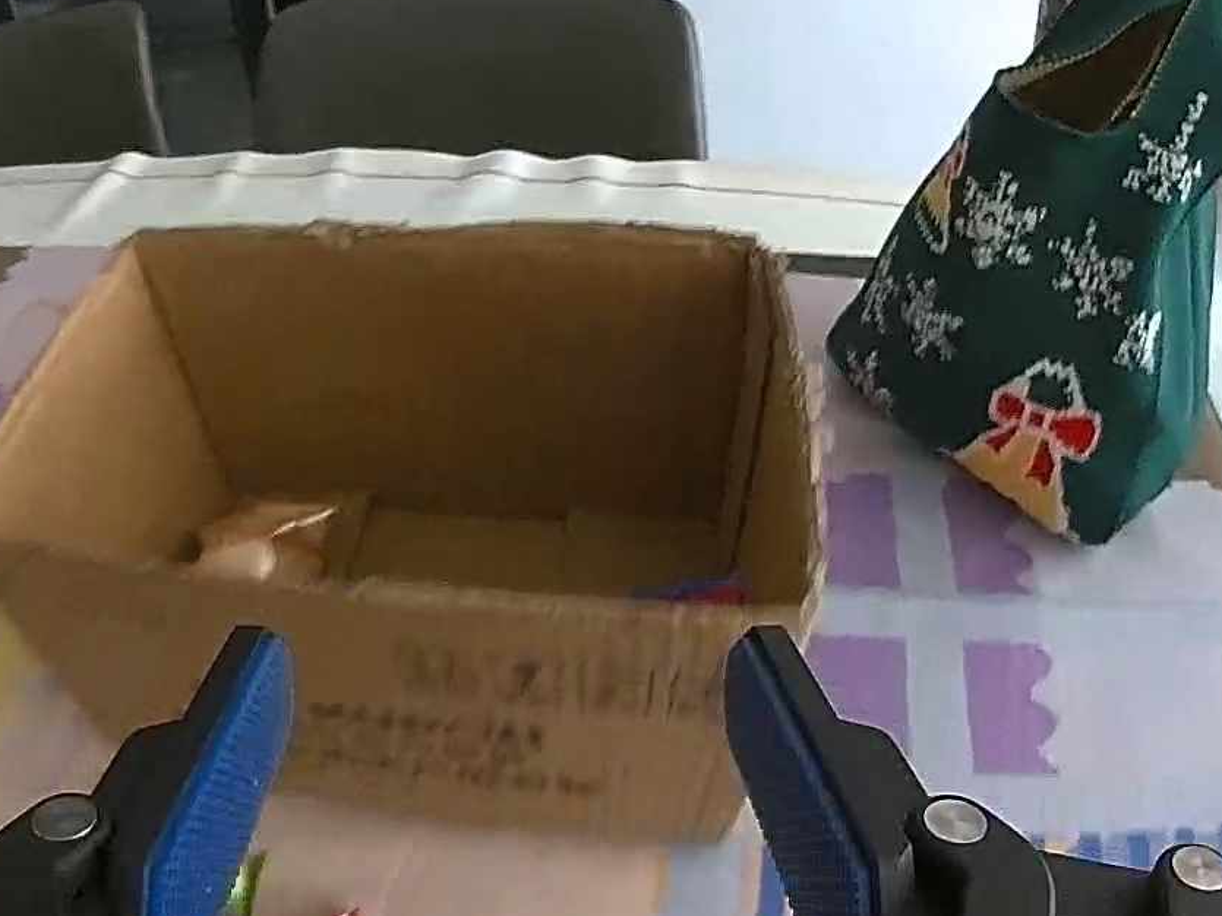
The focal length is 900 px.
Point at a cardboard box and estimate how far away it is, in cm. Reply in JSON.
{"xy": [564, 417], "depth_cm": 34.1}
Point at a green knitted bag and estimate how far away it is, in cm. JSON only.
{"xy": [1026, 325], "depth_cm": 31.3}
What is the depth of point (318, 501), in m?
0.395
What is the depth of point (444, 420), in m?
0.353
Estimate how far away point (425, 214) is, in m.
0.611
